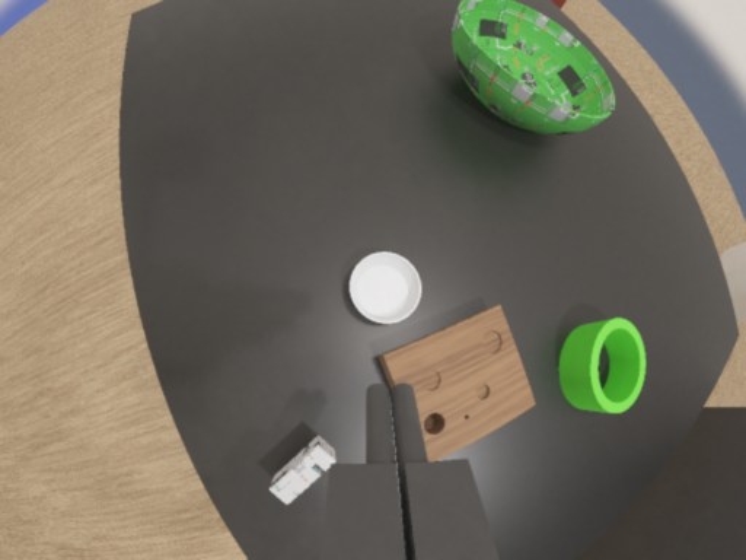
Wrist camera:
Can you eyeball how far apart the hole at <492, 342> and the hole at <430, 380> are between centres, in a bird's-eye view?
6.4 cm.
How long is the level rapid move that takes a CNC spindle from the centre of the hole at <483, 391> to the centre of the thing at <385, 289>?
12.0 cm.
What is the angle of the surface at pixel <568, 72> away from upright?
25 degrees.
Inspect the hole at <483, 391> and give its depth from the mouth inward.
0.5 cm.
